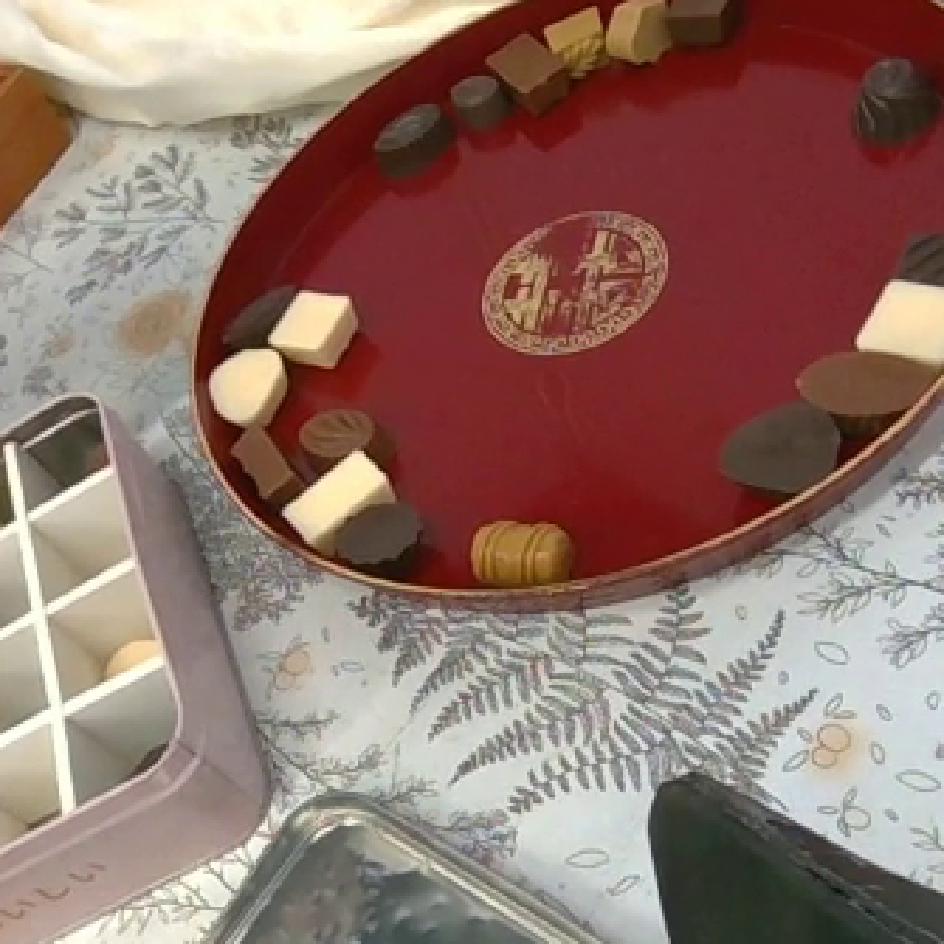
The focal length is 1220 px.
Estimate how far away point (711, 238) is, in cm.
43.7
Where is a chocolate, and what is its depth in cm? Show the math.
Position in the image: (779, 455)
Edge pixels: (732, 477), (835, 426)
Size in pixels = √((835 - 732)² + (477 - 426)²) = 115 px
Physical size ≈ 3.3 cm
Distance = focal length × physical size / size in pixels = 1220 × 3.3 / 115 = 35.0 cm
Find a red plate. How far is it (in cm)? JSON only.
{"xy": [694, 178], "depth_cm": 45.3}
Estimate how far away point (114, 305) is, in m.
0.577
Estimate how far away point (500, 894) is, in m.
0.354
